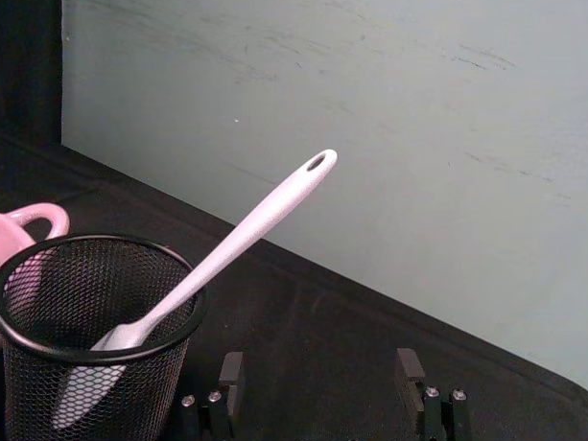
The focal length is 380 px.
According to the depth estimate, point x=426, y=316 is 41.3 cm from the camera.
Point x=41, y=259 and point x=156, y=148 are 67.3 cm apart.
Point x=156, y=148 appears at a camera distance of 82.2 cm.
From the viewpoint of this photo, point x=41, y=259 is 19.5 cm away.
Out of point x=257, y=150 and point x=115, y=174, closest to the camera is point x=115, y=174.
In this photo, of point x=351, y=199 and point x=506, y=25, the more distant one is point x=351, y=199.
